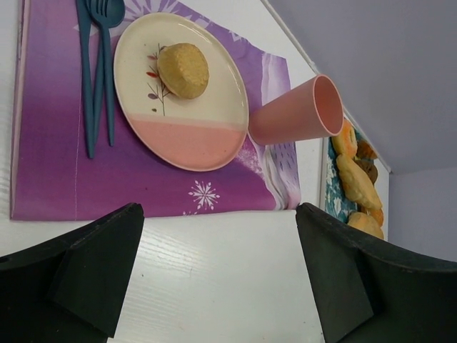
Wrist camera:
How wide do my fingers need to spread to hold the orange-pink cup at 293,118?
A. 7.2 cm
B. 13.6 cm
A
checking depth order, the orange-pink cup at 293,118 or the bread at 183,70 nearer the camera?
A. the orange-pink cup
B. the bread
B
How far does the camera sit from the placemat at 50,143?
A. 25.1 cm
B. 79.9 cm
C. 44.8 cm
A
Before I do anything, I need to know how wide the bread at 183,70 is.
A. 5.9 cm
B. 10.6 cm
A
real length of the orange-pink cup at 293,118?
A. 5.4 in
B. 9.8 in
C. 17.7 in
A
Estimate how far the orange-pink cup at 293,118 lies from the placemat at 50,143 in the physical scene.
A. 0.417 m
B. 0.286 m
B
